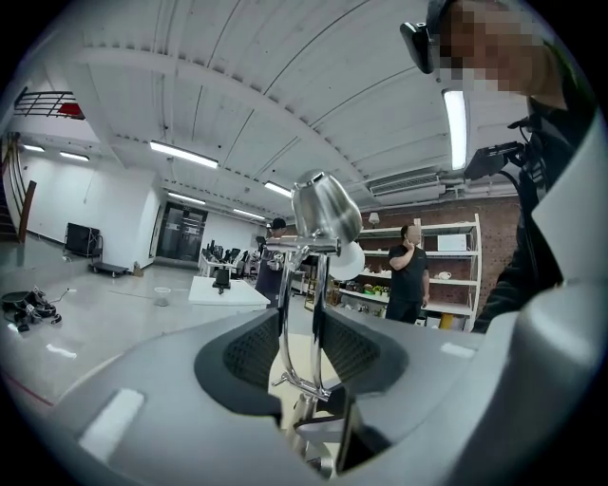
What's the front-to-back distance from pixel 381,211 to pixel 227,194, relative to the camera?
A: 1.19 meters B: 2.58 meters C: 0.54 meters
A

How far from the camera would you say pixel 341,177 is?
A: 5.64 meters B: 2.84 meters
B

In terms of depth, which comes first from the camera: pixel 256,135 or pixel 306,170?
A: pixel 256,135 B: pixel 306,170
A

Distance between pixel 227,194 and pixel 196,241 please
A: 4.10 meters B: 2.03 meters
B

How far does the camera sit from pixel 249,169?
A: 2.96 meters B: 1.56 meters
A

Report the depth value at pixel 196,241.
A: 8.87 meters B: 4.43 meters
B

